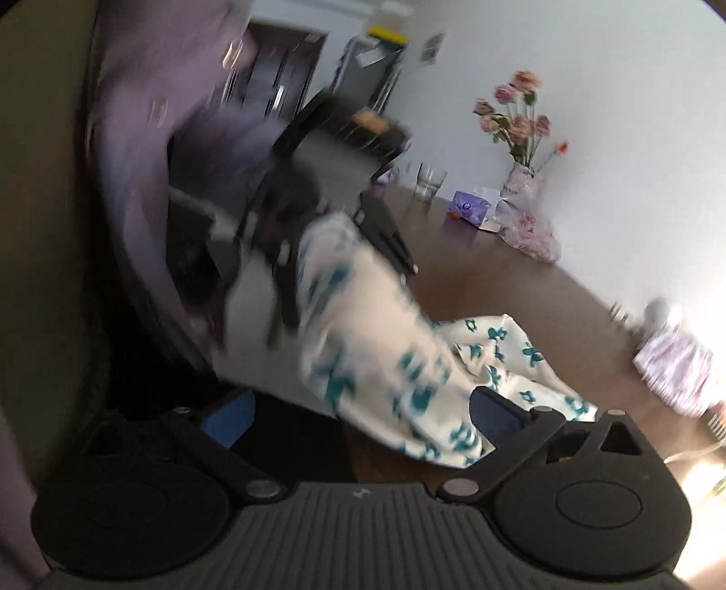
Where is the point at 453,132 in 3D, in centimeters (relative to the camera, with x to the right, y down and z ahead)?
(46.0, -94.7, 161.2)

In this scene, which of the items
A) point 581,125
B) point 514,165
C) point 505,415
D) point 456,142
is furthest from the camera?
point 456,142

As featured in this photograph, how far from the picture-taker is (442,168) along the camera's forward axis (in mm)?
1664

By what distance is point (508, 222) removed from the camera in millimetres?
970

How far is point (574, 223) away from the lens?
90.7 cm

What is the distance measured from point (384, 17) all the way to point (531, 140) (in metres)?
3.010

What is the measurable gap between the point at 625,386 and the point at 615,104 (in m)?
0.895

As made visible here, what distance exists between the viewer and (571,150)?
0.899 meters

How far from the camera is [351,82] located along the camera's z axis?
2.813 metres

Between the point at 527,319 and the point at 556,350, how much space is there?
7.4cm

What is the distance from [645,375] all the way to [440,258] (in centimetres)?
44.6

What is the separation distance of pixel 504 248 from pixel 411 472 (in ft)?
2.634

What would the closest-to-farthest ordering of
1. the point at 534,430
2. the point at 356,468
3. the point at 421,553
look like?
the point at 421,553, the point at 534,430, the point at 356,468

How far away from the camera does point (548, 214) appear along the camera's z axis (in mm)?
1010

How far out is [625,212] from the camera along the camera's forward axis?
726mm

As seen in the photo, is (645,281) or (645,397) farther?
(645,281)

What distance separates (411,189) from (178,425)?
116.5 centimetres

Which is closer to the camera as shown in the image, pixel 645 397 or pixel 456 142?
pixel 645 397

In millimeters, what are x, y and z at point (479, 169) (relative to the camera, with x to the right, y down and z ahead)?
(505, -630, 1389)

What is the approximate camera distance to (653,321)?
1.894ft

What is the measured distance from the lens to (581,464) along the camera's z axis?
0.061m

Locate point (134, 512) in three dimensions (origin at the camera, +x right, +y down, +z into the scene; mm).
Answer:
(-45, 39, 44)
